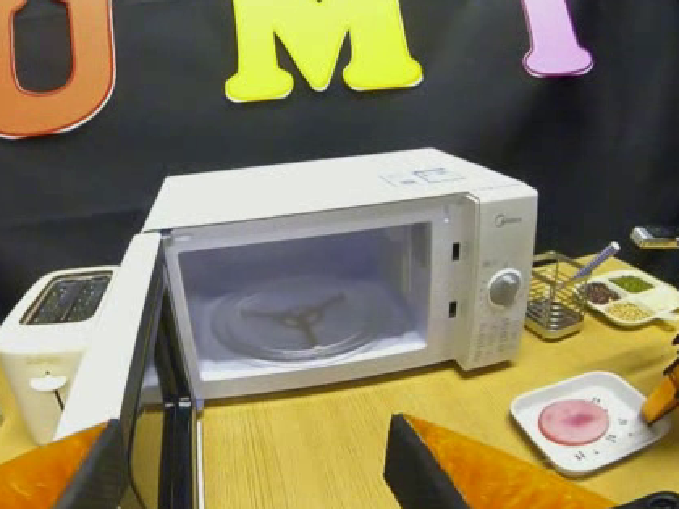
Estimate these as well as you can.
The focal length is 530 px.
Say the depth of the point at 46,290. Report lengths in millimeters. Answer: roughly 502 mm
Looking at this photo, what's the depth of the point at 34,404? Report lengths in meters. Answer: roughly 0.403 m
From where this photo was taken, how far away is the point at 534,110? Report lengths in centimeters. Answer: roughly 88.3 cm
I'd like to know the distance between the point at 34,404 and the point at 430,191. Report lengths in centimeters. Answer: roughly 44.8 cm
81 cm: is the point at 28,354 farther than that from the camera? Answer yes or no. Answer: no
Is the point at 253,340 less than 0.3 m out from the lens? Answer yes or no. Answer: no
